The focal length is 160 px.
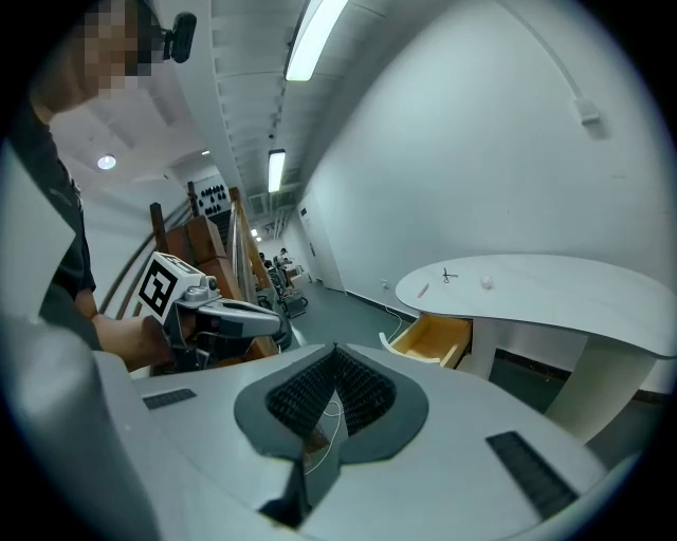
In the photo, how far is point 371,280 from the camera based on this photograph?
2.036m

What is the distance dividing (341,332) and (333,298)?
1192 millimetres

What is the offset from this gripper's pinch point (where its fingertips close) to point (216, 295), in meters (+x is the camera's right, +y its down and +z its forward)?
(-0.180, -0.013, 0.102)

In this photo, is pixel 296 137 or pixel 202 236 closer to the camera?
pixel 202 236

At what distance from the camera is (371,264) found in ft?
6.244

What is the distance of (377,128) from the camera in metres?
1.020

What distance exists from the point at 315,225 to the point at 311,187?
72.0 centimetres

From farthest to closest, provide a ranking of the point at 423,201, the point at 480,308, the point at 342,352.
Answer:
the point at 423,201 → the point at 480,308 → the point at 342,352

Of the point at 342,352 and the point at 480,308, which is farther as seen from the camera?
the point at 480,308

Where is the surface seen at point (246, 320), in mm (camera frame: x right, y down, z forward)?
(-111, 62, 173)

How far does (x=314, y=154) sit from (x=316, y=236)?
1.513 metres

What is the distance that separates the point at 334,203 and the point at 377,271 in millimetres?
1089

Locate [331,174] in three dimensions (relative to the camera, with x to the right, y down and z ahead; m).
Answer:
(-0.089, -1.227, 1.898)

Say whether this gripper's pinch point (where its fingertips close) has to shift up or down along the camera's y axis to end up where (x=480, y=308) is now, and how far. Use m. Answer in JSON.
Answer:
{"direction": "down", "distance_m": 0.069}

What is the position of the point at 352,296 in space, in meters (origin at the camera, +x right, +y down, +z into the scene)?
(0.250, 0.477, 2.770)

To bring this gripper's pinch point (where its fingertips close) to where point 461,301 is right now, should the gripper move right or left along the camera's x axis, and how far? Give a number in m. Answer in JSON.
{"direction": "right", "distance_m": 0.435}

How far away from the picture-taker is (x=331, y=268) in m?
3.176

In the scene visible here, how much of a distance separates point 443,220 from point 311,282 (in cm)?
411.9

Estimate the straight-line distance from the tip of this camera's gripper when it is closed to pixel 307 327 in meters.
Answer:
2.406

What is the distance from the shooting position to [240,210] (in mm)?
2142

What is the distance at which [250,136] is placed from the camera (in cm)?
143.6

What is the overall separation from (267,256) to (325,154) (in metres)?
3.211

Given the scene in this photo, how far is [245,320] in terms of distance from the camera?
173 mm

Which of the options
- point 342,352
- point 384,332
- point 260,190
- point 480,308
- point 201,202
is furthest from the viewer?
point 201,202

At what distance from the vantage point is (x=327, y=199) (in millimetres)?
2256

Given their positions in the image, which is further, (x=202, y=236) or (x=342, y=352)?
(x=202, y=236)

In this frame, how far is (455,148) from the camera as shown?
646mm
